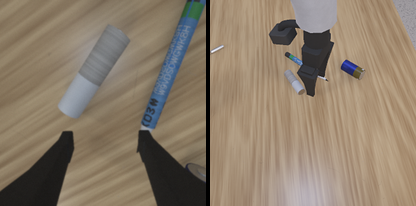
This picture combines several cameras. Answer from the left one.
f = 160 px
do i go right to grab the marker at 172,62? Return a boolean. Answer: True
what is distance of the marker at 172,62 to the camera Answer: 0.110 meters
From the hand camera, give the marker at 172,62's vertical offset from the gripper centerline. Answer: Up by 0.056 meters
